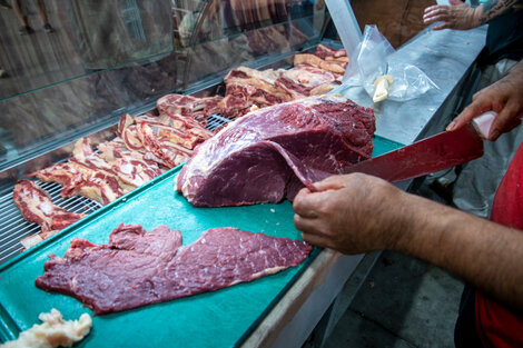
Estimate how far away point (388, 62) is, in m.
0.882
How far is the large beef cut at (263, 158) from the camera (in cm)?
56.7
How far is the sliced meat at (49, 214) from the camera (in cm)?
58.1
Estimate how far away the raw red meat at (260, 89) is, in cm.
94.0
